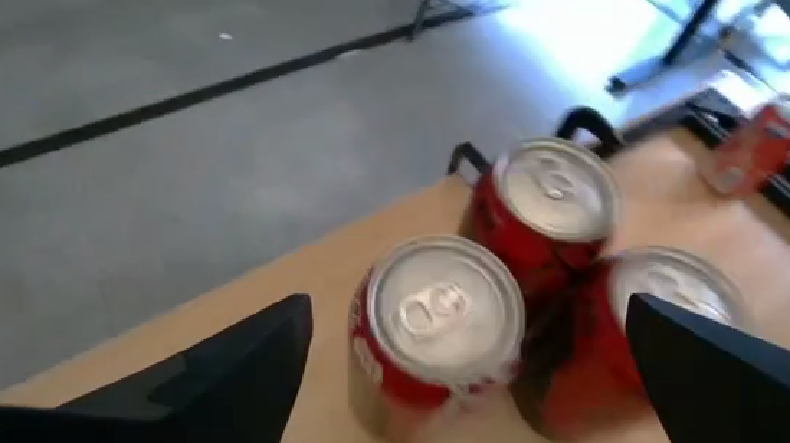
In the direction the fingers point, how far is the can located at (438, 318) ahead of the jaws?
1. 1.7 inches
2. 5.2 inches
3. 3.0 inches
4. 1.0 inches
1
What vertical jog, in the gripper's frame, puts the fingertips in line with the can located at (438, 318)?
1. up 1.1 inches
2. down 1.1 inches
2
